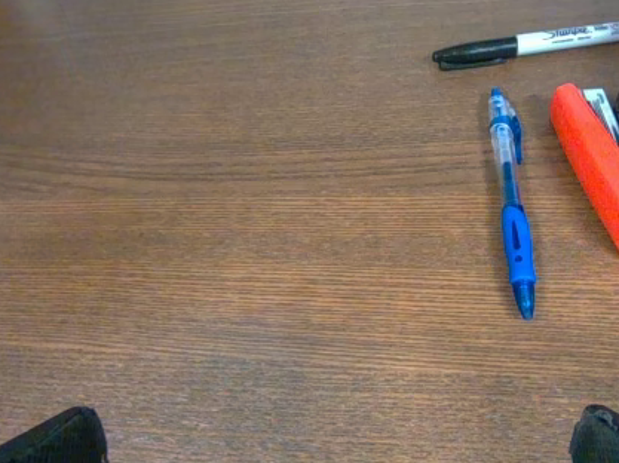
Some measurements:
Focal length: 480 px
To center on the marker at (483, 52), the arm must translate right.
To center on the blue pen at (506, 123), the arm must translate right.
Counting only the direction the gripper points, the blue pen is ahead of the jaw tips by 19.4 cm.
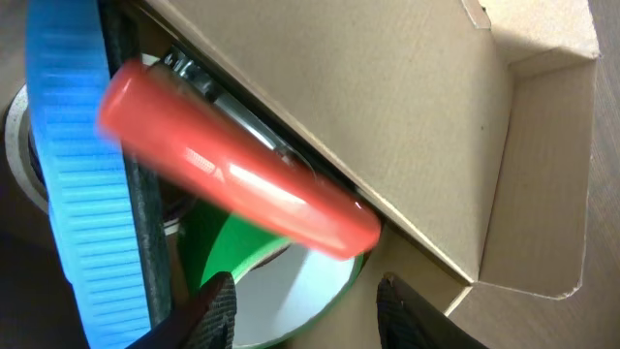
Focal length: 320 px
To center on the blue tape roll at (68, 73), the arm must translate left.
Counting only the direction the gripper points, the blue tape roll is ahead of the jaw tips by 1.1 cm.
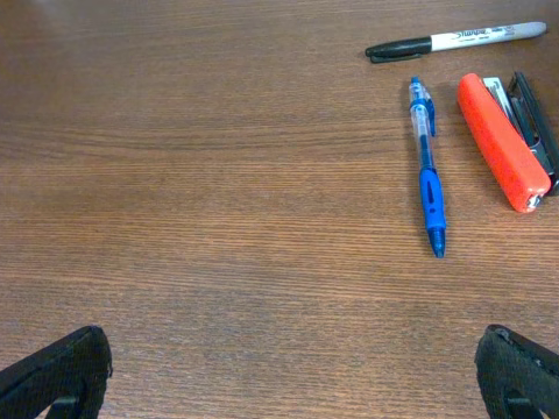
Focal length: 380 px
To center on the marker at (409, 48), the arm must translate right.
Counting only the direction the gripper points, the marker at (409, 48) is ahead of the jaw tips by 25.2 cm.
